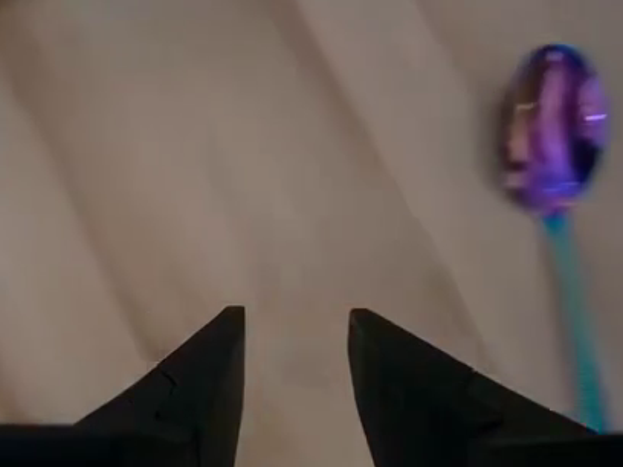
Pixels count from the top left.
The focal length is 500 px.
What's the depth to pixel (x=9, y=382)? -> Approx. 218 millimeters
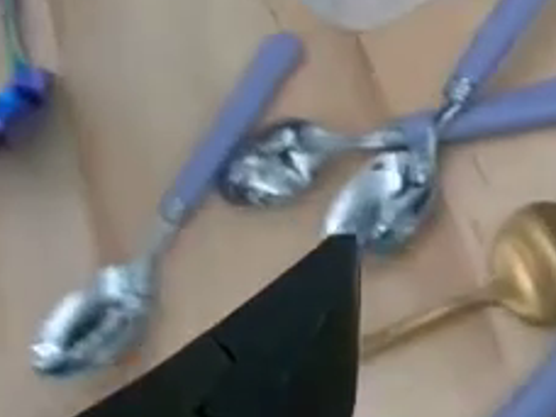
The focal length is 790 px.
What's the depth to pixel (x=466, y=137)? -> Approx. 296 millimeters
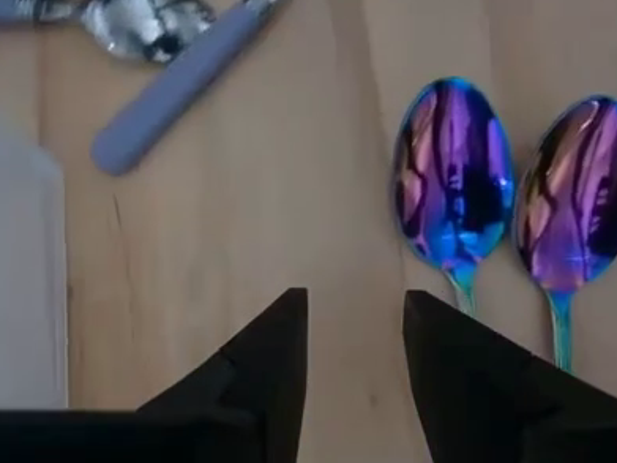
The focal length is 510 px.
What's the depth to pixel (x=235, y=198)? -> Approx. 192 millimeters
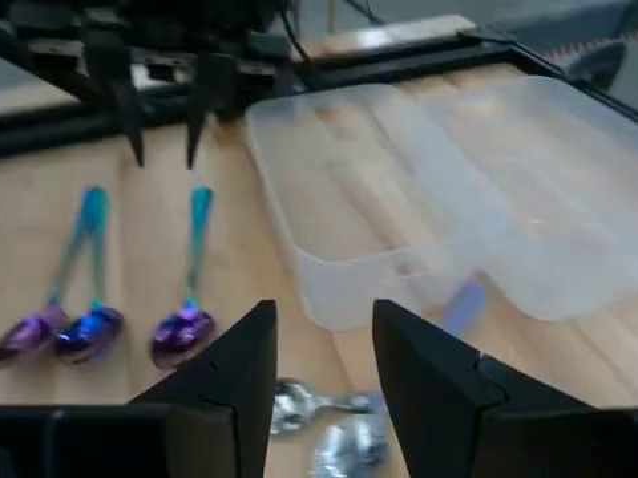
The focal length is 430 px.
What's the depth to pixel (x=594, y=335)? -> Approx. 310 millimeters
